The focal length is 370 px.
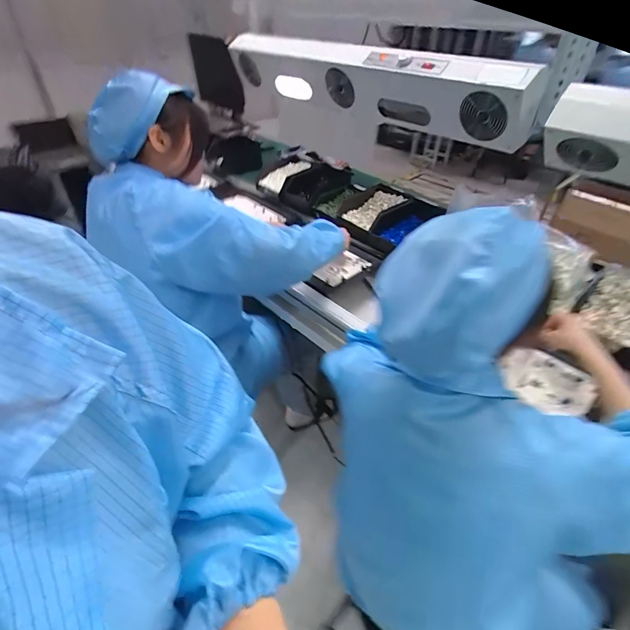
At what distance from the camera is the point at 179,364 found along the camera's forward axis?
269mm

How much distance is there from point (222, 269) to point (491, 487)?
2.111 feet

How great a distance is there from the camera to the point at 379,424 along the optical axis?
0.56 m

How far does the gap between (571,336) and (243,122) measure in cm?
140.5

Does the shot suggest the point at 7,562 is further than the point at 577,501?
No

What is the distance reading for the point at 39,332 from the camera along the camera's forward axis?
0.17m

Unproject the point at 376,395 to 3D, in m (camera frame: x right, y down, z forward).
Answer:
(0.092, 0.119, 0.550)

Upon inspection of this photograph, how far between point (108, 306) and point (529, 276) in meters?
0.38

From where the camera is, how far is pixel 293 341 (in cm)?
111.8

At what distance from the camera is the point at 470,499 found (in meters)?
0.47

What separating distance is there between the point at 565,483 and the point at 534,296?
223mm

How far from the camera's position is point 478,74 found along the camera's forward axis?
69.2cm

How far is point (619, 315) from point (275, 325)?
2.788ft

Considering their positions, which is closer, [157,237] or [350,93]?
[157,237]

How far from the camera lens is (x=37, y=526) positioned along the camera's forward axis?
15.2cm

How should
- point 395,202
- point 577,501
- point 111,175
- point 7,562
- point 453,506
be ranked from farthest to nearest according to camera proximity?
point 395,202, point 111,175, point 453,506, point 577,501, point 7,562

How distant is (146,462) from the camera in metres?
0.21

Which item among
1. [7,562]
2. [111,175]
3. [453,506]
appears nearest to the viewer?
[7,562]

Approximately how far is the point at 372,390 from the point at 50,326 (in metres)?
0.45

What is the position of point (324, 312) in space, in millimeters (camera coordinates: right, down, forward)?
(24, -6, 936)

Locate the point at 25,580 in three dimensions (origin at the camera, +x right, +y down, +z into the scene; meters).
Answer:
(-0.113, 0.104, 0.144)

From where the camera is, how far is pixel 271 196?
1359 mm

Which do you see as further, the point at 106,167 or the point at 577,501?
the point at 106,167
